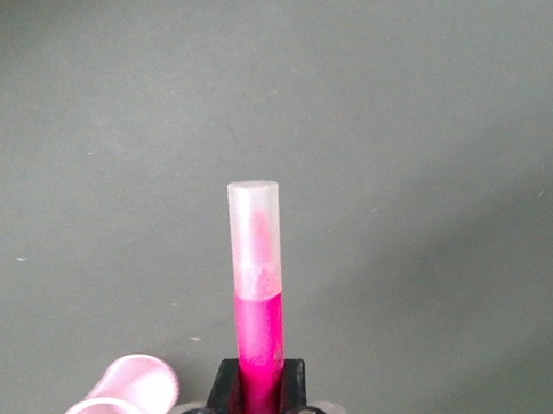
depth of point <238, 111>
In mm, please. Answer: Approx. 449 mm.
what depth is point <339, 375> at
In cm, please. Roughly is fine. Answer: Approx. 48 cm.
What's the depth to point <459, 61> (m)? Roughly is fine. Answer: Approx. 0.44 m.
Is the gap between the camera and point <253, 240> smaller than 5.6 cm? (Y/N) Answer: N.
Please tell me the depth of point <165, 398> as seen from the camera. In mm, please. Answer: Approx. 446 mm.
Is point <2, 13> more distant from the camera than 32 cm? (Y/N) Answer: Y.
